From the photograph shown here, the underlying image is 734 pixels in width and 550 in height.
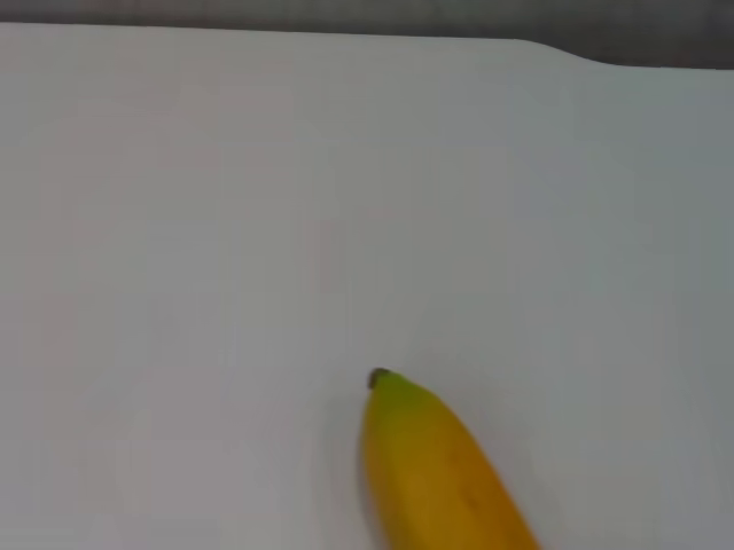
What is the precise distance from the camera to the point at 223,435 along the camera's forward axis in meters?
0.238

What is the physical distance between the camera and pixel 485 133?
33.3 centimetres

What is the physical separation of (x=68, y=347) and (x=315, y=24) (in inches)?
9.11

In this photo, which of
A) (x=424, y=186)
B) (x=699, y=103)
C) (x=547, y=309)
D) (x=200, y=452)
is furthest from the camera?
(x=699, y=103)

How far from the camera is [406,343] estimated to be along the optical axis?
0.856 feet

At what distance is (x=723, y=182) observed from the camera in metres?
0.315

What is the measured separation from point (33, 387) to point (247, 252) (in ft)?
0.299

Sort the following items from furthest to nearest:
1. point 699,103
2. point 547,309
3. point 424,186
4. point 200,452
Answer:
1. point 699,103
2. point 424,186
3. point 547,309
4. point 200,452

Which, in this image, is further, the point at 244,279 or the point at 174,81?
the point at 174,81

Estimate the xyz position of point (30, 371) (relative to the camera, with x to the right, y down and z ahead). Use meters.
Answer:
(-0.117, 0.034, 0.252)

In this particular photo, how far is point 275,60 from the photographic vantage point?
1.210 ft

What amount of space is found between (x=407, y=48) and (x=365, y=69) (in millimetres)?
31

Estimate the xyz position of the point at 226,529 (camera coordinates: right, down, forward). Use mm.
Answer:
(-41, 79, 219)

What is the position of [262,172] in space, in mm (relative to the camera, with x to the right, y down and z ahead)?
(-43, -47, 312)

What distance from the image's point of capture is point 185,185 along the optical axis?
0.305m

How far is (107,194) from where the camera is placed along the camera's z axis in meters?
0.303

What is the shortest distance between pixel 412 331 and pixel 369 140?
0.107 meters

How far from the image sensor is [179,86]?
0.351 meters

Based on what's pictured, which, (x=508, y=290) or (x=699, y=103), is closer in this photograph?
(x=508, y=290)

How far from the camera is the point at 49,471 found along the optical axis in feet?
0.753

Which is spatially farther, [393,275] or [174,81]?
[174,81]

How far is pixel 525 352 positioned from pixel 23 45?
304mm

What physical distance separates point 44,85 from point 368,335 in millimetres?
216
